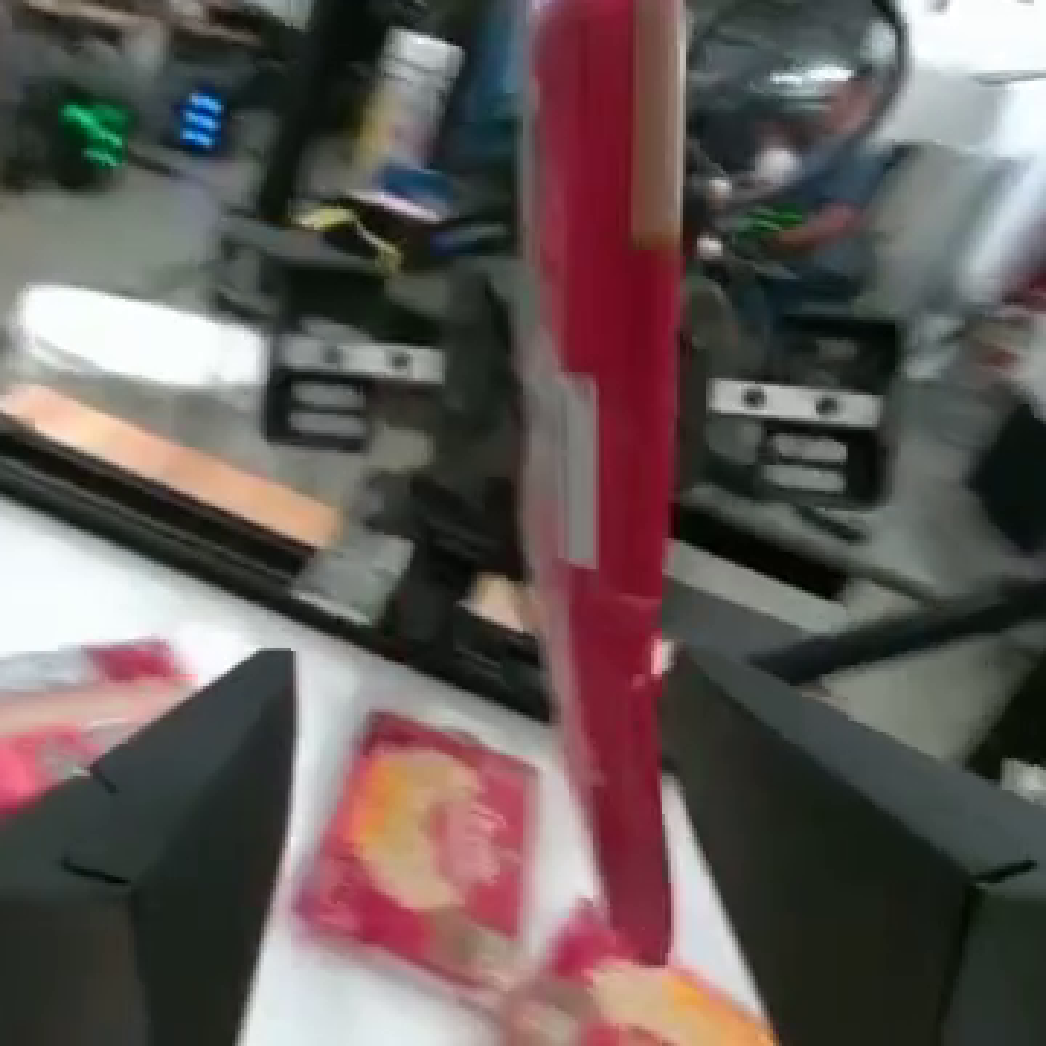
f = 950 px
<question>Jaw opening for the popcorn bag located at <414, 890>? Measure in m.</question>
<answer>Roughly 0.098 metres</answer>
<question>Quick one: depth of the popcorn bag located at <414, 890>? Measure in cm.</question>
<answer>Roughly 43.3 centimetres</answer>
